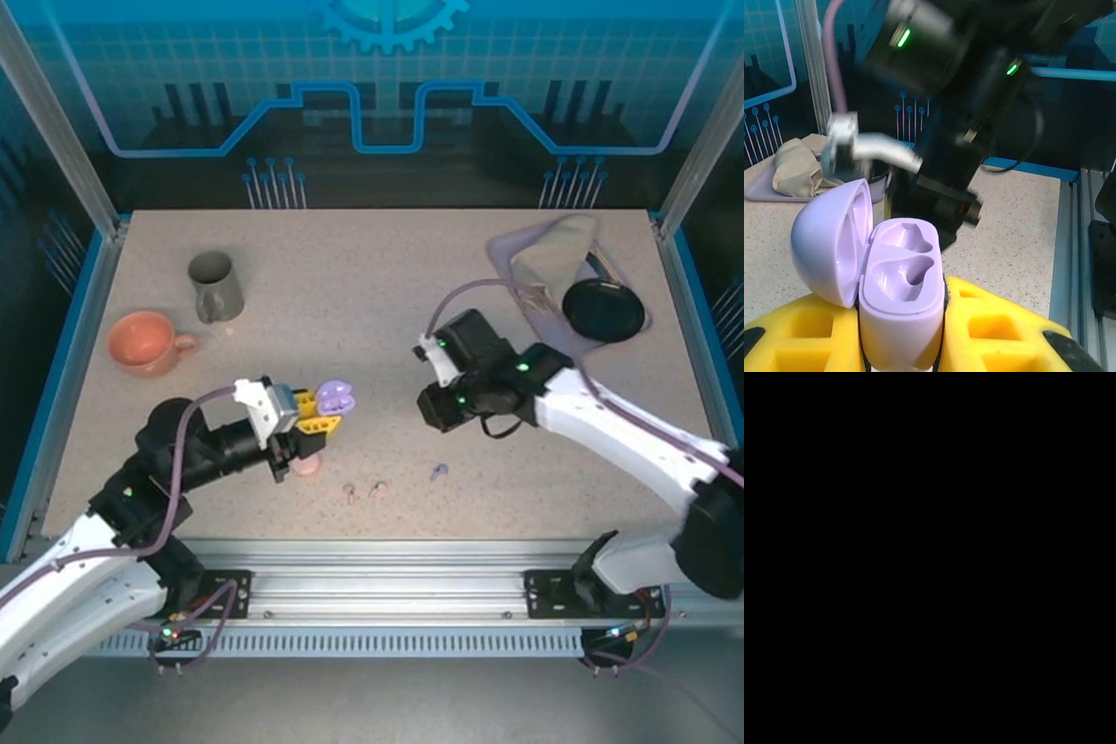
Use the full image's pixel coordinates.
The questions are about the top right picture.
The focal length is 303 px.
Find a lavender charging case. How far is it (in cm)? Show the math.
Location: (899, 283)
Edge pixels: (821, 195), (941, 342)
Size in the image = √((941 - 821)² + (342 - 195)²) = 190 px
Actual size ≈ 4.4 cm
Distance from the camera = focal length · actual size / size in the image = 303 · 4.4 / 190 = 7.0 cm
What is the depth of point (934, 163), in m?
0.234
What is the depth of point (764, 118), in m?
0.776
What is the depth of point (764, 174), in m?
0.715
